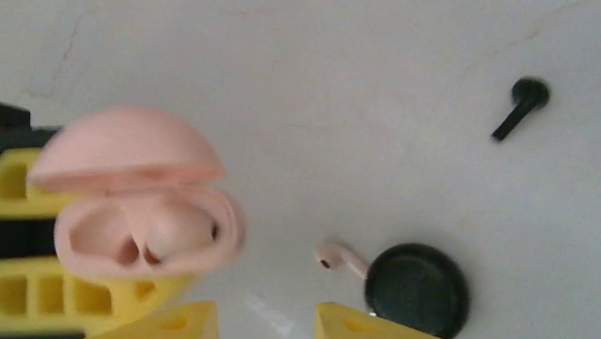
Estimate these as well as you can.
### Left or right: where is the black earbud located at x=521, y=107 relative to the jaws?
right

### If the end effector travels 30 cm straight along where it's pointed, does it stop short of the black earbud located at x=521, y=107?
no

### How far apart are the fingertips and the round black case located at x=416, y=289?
around 13.2 cm

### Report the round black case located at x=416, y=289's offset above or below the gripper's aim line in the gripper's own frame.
down 7.0 cm

